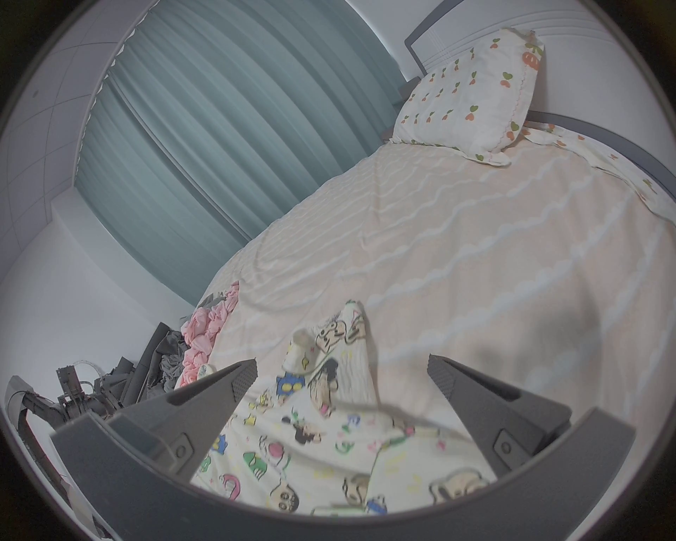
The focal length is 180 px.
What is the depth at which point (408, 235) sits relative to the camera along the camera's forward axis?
0.932ft

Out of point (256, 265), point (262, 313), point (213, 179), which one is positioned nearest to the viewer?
point (262, 313)

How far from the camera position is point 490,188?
23.4 cm

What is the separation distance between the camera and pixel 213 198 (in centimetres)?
125.1

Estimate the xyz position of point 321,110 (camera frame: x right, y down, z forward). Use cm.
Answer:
(-10.7, -102.9, 92.9)

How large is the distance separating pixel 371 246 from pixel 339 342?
0.592 ft

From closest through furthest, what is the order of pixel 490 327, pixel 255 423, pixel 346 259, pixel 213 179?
pixel 490 327 < pixel 255 423 < pixel 346 259 < pixel 213 179

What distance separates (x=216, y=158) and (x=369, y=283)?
1.50 metres

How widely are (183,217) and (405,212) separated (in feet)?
6.18

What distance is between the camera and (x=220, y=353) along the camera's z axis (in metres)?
0.42

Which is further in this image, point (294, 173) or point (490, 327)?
point (294, 173)

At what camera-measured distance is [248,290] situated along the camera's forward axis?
569 millimetres

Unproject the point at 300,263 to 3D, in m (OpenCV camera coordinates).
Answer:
(-0.097, -0.019, 0.465)

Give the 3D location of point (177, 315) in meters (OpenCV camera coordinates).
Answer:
(-2.133, 0.587, 1.896)

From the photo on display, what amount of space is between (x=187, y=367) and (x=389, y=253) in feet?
2.14

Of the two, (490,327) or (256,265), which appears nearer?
(490,327)

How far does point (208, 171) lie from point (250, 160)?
37.5cm

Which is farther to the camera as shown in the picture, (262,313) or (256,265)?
(256,265)

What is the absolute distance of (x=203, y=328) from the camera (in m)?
0.51

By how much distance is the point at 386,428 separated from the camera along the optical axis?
108 millimetres

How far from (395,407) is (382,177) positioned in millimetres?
575

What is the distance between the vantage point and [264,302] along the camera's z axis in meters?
0.44

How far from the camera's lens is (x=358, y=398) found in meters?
0.15
